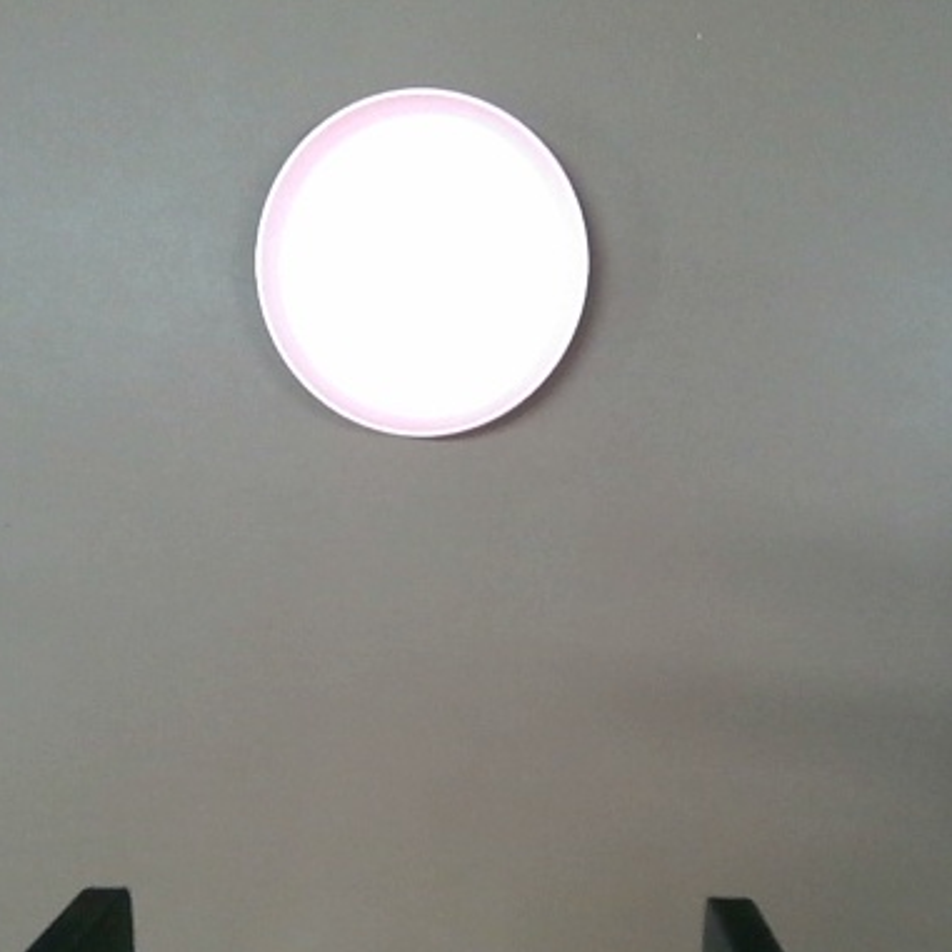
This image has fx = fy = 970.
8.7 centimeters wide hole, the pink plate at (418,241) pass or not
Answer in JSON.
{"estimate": false}
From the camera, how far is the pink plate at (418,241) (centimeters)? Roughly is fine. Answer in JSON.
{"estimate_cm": 58}
